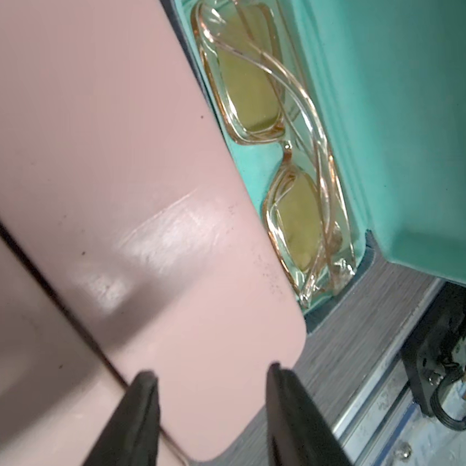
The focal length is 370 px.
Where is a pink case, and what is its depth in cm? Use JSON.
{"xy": [46, 74], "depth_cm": 9.1}
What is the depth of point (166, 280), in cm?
11.5
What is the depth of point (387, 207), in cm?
18.7
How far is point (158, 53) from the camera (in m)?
0.107
